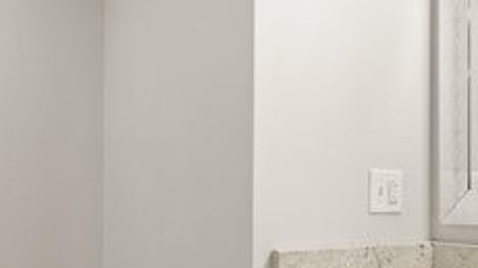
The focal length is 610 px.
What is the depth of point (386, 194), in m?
1.79
